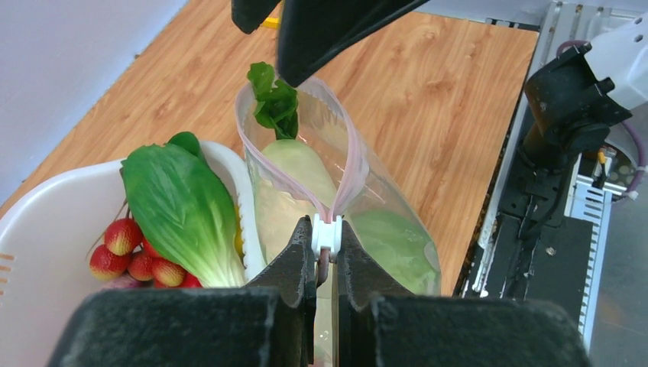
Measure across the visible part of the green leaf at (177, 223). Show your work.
Actual size ≈ 9.3 cm
Opposite edges: (149, 241), (229, 193)
Size in the image = √((229 − 149)² + (241 − 193)²) = 93 px
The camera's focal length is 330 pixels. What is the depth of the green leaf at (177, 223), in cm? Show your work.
Distance = focal length × actual size ÷ size in the image = 330 × 9.3 ÷ 93 = 33.0 cm
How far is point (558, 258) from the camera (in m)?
0.376
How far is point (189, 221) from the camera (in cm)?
32.3
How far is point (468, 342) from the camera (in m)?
0.031
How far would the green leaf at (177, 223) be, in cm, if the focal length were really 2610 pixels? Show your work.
Distance = focal length × actual size ÷ size in the image = 2610 × 9.3 ÷ 93 = 261.0 cm
